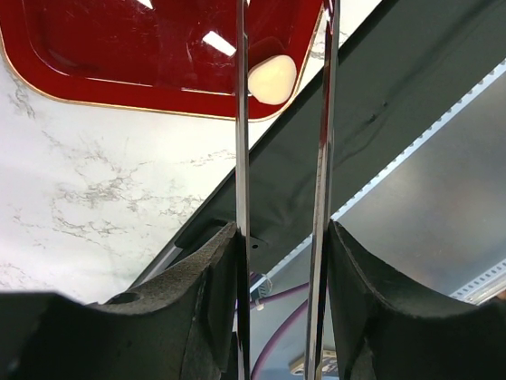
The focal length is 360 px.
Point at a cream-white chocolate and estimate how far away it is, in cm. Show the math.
Position in the image: (272, 79)
Endpoints: (272, 57), (272, 104)
Apparent size = 104 - 57 = 47 px
Real size ≈ 3.1 cm
Depth = focal length * real size / apparent size = 360 * 3.1 / 47 = 23.7 cm
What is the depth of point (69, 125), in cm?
23.9
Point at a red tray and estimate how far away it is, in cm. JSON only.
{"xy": [119, 34], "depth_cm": 20.8}
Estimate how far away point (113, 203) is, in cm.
29.3
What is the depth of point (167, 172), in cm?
28.6
